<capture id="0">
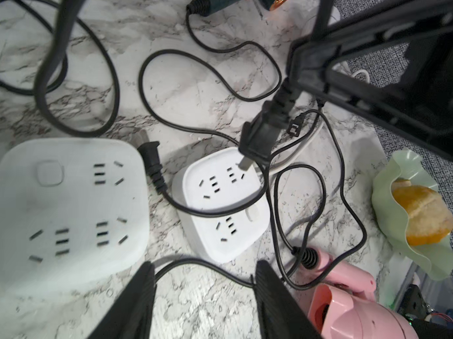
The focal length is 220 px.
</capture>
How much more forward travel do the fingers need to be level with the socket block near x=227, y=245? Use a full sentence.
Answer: Along where the gripper points, the separation between its tips and the socket block near x=227, y=245 is 85mm.
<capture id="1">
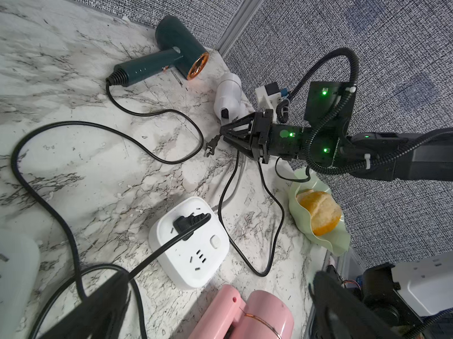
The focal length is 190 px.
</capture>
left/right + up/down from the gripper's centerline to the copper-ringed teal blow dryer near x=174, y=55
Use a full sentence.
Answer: To aim the arm at the copper-ringed teal blow dryer near x=174, y=55, jog it 87mm left and 114mm up.
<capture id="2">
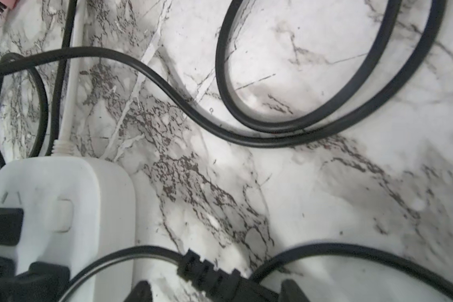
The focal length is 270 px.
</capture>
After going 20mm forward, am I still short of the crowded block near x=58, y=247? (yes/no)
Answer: Yes.
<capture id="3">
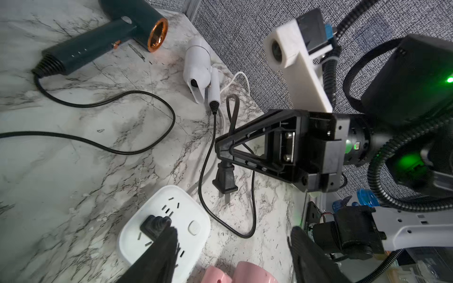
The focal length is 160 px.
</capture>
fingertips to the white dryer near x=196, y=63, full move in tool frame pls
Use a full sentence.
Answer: Relative to the gripper's fingertips, the white dryer near x=196, y=63 is positioned 74mm left, 79mm up and 321mm forward.
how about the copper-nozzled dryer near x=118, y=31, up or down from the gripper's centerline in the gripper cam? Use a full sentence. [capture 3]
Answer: Pointing the TCP at the copper-nozzled dryer near x=118, y=31 means moving it in the image up.
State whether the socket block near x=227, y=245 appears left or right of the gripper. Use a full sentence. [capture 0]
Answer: Measured against the claw, the socket block near x=227, y=245 lies right.
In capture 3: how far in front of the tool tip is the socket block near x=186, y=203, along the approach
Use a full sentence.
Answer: Along the gripper's pointing direction, the socket block near x=186, y=203 lies ahead of the fingertips by 106mm.
